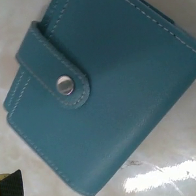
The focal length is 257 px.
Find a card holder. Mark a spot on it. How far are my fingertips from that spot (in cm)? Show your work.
Where the fingertips would meet: pixel (118, 186), depth ≈ 9.3 cm
Card holder: pixel (104, 74), depth ≈ 12.2 cm
Ahead = object depth − fingertip depth = 12.2 − 9.3 = 2.9 cm
Right of the fingertips ≈ -0.6 cm
Down from the fingertips ≈ -4.2 cm
Straight-line distance = √(ahead² + right² + down²) = √(2.9² + (-0.6)² + (-4.2)²) = 5.1 cm
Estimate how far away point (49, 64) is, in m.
0.128
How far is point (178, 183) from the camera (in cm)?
14.0
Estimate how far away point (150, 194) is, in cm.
14.8
